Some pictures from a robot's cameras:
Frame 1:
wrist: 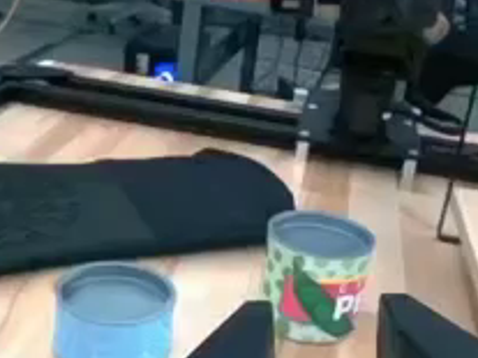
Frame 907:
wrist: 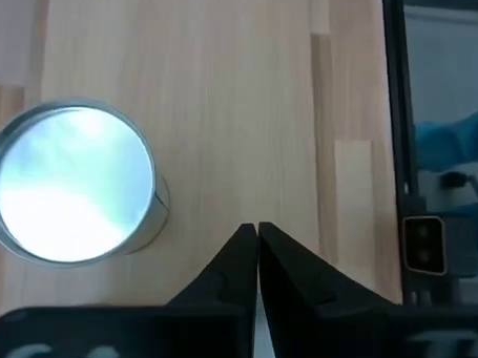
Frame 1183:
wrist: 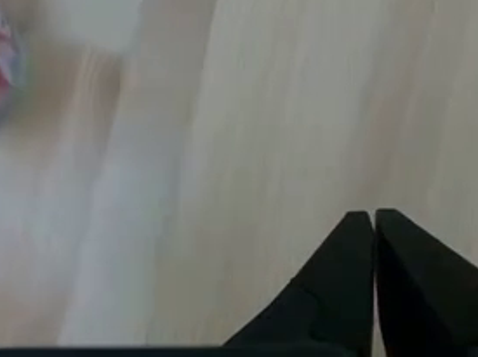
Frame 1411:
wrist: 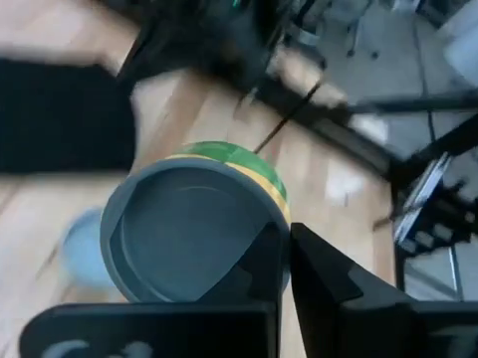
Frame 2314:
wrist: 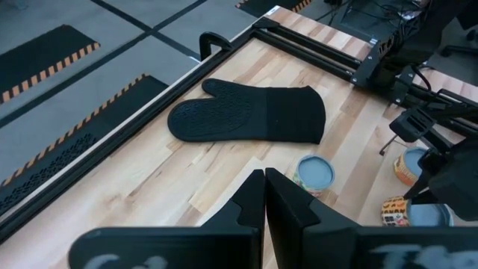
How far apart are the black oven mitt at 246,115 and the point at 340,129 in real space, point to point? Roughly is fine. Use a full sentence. The Euclidean distance from the black oven mitt at 246,115 to the point at 340,129 measures 209mm.
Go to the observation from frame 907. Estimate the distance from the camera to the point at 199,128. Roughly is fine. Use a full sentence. Measured from the camera, the point at 199,128 is 241mm away.
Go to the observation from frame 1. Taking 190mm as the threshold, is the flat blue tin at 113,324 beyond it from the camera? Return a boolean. true
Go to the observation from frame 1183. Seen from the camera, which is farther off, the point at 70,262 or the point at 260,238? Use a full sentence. Between the point at 70,262 and the point at 260,238, the object deeper in the scene is the point at 70,262.
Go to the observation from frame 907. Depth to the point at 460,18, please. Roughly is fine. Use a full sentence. The point at 460,18 lies at roughly 1394mm from the camera.
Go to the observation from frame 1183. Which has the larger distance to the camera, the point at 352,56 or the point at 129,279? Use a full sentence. Checking the point at 352,56 against the point at 129,279, the farther from the camera turns out to be the point at 129,279.
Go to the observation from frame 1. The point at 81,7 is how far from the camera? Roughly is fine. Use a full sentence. The distance between the lens and the point at 81,7 is 4170mm.
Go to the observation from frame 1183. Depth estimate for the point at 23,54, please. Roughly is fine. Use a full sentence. The estimated depth of the point at 23,54 from the camera is 227mm.
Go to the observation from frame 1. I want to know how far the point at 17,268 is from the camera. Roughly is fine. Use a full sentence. From the lens, the point at 17,268 is about 463mm away.
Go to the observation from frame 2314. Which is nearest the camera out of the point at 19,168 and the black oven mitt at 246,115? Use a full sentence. Of the black oven mitt at 246,115 and the point at 19,168, the one nearer the lens is the black oven mitt at 246,115.
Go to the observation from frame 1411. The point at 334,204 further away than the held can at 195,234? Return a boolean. true
